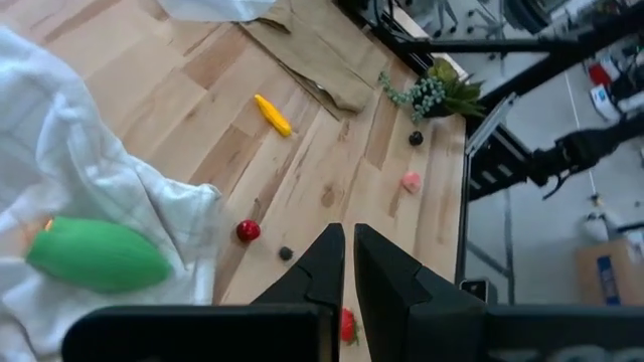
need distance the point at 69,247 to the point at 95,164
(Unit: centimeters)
It comes to 6.3 centimeters.

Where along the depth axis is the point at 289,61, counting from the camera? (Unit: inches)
The camera is 19.1 inches from the point at 289,61.

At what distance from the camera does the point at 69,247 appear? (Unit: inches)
Around 8.9 inches.

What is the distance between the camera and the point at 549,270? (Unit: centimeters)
I'd estimate 261.0 centimeters.

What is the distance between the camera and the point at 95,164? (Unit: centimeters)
24.4 centimeters.

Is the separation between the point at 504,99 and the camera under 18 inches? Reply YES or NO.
NO

